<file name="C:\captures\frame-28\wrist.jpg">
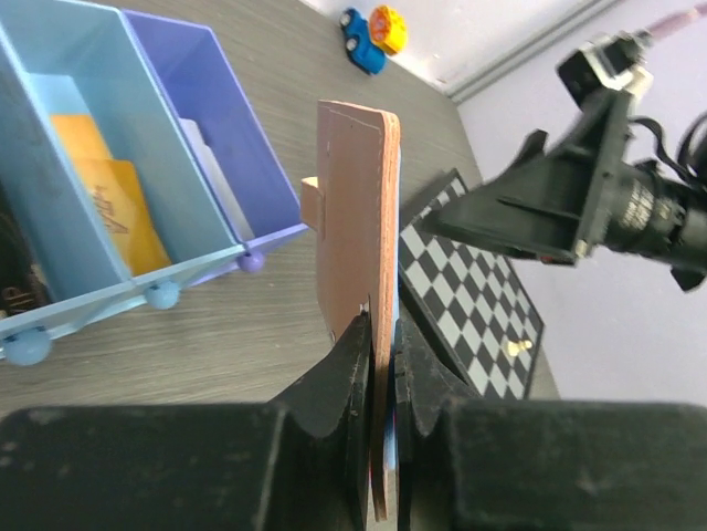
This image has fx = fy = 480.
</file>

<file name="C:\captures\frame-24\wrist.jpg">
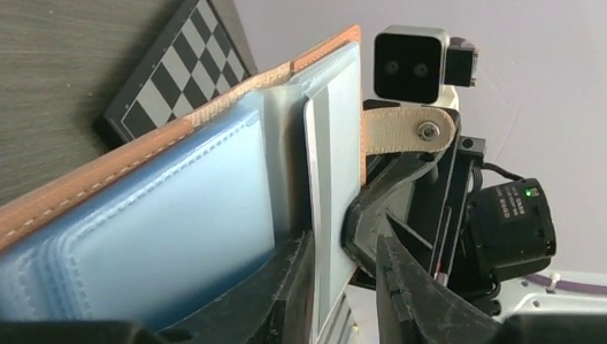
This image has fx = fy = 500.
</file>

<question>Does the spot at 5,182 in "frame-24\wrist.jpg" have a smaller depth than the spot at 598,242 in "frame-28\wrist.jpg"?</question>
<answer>no</answer>
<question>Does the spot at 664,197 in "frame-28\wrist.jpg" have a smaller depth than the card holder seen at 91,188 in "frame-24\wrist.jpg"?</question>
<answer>no</answer>
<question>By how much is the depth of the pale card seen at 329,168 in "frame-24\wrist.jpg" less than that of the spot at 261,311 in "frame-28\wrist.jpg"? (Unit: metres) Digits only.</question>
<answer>0.233</answer>
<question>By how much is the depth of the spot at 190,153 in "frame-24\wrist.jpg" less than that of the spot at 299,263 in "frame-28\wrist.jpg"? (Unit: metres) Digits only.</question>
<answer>0.343</answer>
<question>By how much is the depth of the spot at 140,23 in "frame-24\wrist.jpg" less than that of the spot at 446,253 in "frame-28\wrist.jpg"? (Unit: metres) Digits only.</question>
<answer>0.120</answer>
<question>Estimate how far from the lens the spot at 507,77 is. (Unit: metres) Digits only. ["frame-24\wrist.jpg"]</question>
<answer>0.734</answer>
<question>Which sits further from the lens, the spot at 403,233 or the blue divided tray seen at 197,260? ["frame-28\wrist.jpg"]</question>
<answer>spot at 403,233</answer>
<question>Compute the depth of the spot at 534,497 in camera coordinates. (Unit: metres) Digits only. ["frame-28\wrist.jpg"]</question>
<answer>0.029</answer>
